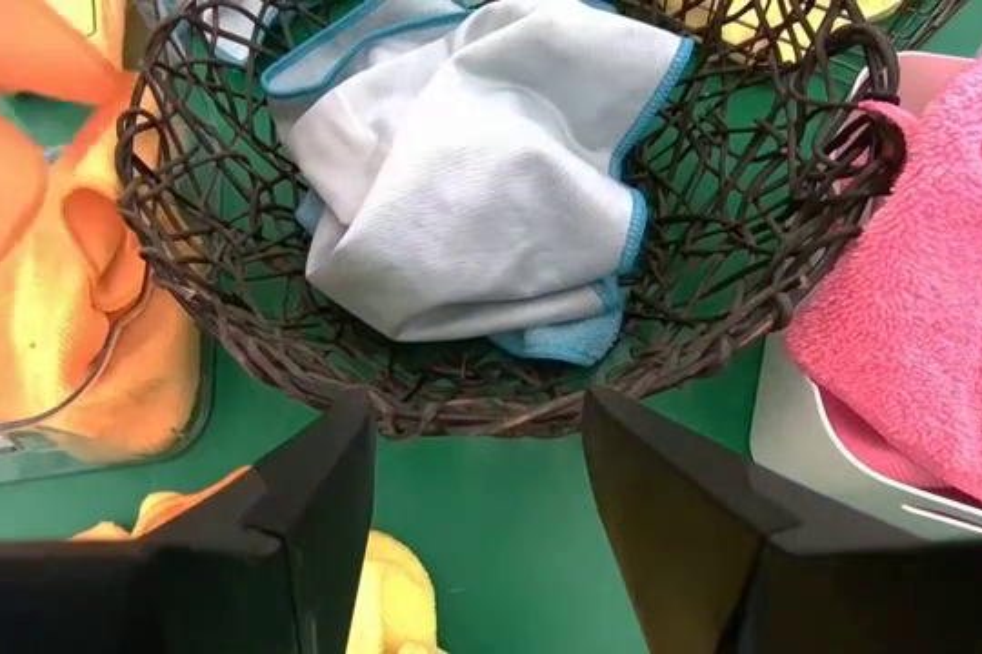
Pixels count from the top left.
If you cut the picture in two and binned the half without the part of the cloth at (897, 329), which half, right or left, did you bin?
Left

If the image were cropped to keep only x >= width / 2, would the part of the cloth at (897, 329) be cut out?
No

